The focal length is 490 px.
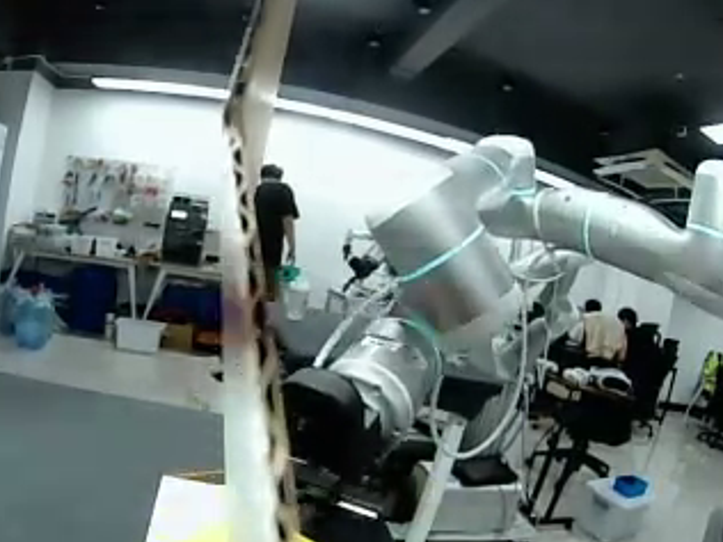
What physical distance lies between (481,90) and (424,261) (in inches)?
208.21

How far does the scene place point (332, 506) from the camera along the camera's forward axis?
0.316 meters

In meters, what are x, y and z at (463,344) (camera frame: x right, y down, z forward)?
(0.104, 0.070, 0.478)

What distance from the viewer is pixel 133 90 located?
4.644 m

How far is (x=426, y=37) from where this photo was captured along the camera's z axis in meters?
3.719

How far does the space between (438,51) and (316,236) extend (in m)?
2.270

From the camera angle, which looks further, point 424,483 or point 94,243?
point 94,243

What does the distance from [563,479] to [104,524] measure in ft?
8.193

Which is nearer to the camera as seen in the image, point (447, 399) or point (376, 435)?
point (376, 435)

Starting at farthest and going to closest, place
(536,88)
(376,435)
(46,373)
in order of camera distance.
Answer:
(536,88) → (46,373) → (376,435)

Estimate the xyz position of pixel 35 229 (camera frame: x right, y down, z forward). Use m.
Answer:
(-3.099, -0.509, 3.913)

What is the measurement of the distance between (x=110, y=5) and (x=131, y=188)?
78.60 inches

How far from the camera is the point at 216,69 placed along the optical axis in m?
4.445

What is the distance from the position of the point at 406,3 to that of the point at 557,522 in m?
3.936

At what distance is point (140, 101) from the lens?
183.57 inches

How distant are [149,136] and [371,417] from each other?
5.092 metres

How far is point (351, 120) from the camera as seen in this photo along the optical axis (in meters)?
5.162

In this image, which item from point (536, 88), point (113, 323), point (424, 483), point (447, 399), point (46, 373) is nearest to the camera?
point (447, 399)

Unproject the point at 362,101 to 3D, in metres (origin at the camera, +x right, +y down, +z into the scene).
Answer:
(0.076, -1.761, 4.840)

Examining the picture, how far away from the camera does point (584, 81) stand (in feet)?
14.213

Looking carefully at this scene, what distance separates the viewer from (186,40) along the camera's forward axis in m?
4.326

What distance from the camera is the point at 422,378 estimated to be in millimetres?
461

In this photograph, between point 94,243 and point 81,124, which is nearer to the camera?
point 94,243
